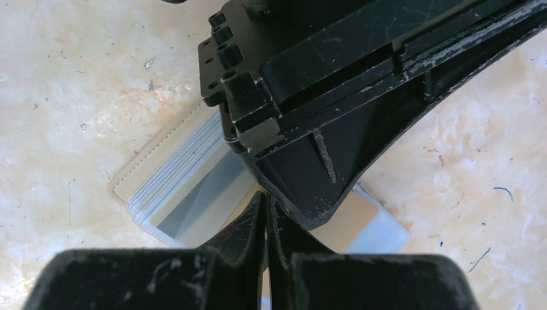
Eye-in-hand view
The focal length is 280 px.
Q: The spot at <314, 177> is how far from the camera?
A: 11.0 centimeters.
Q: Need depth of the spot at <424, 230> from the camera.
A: 19.3 centimeters.
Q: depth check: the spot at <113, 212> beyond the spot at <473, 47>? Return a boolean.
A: True
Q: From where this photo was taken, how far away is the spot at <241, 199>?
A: 14.7 centimeters.
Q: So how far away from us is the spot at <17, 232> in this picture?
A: 14.7 centimeters.
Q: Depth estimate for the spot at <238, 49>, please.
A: 7.4 centimeters.
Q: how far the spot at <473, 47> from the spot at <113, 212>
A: 17.5 centimeters.
